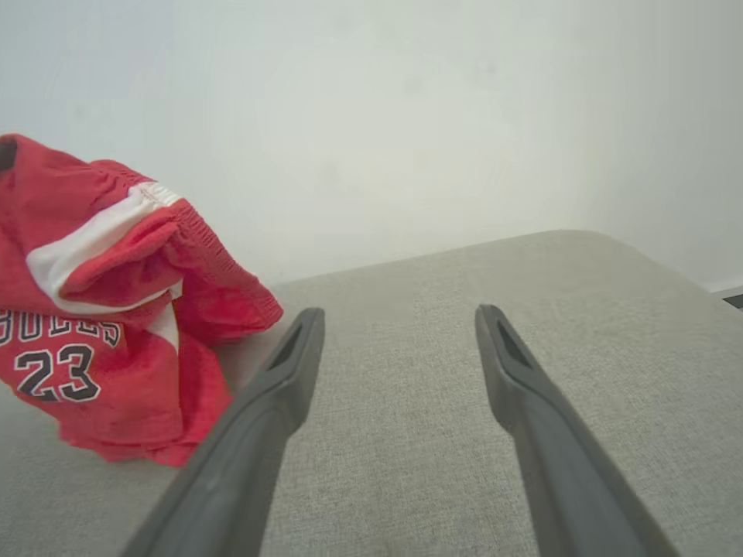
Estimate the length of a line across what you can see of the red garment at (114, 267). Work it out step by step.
Actual size ≈ 13.2 cm
Endpoints: (17, 395), (172, 193)
Size in the image = sqrt((172 - 17)^2 + (395 - 193)^2) = 255 px
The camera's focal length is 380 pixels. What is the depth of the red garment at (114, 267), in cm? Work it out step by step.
Distance = focal length * actual size / size in the image = 380 * 13.2 / 255 = 19.7 cm
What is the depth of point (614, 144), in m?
0.587
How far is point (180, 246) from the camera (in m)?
0.216
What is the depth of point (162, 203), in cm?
21.2
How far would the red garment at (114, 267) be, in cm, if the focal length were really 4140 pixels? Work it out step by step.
Distance = focal length * actual size / size in the image = 4140 * 13.2 / 255 = 214.3 cm
